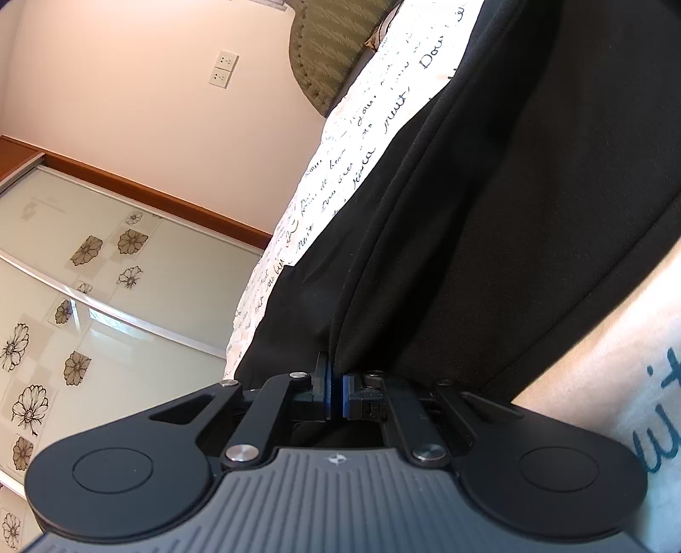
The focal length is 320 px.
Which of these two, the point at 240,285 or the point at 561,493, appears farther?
the point at 240,285

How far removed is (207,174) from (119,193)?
0.564 metres

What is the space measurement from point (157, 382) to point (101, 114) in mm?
1460

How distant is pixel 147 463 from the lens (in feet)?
0.151

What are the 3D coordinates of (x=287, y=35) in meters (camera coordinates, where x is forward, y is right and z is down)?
(1.041, -0.236, -1.077)

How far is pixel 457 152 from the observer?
0.101m

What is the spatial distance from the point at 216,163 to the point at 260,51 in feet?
2.000

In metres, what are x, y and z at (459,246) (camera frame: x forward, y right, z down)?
(0.110, 0.043, -0.015)

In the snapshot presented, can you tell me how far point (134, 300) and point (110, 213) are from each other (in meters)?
0.616

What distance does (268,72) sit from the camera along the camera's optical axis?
1.153 m

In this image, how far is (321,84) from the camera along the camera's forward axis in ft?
3.833

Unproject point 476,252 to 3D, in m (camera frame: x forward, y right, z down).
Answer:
(0.106, 0.048, -0.012)

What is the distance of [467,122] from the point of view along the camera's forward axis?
0.098 m

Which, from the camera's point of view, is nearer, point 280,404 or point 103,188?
point 280,404

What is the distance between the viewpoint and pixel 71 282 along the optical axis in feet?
3.196

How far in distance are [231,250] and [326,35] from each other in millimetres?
1143

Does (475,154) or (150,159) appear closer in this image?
(475,154)

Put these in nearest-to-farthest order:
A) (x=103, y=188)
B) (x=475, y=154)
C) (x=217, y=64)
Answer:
(x=475, y=154) < (x=217, y=64) < (x=103, y=188)

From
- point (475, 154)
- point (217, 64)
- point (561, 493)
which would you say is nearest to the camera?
point (561, 493)

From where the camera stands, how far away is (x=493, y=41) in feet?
0.280

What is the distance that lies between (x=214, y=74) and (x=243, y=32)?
0.787 ft

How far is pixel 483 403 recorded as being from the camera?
0.248 ft

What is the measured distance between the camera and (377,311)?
4.47 inches
